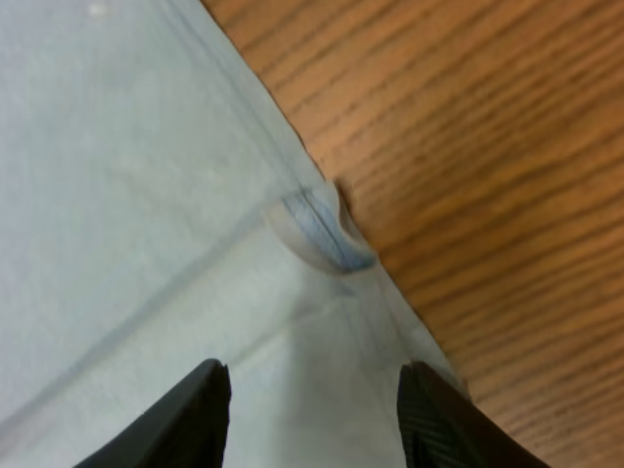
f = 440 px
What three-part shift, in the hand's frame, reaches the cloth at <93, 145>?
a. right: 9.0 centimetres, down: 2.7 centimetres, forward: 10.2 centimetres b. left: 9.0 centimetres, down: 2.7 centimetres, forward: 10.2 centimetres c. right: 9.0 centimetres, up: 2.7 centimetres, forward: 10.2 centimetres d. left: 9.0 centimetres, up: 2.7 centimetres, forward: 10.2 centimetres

d

